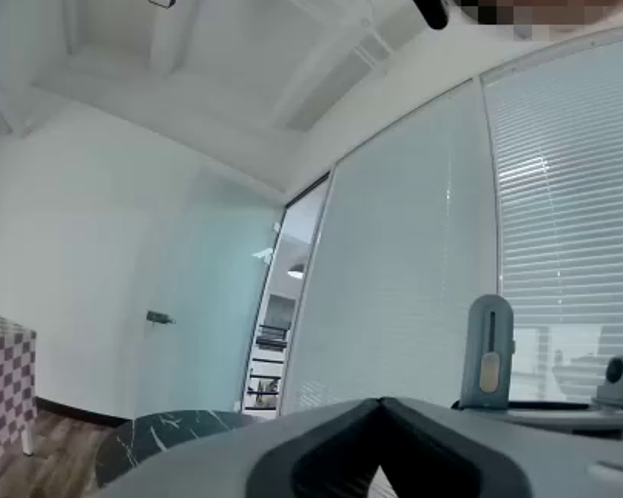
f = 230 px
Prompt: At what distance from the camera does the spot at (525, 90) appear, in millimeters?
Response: 620

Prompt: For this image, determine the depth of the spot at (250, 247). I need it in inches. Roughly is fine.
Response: 96

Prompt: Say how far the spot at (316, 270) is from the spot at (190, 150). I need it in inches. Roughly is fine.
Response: 75

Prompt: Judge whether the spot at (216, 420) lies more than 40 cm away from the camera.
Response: Yes.

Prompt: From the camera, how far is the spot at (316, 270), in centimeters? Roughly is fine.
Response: 145

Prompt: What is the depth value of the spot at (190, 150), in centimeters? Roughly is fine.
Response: 232

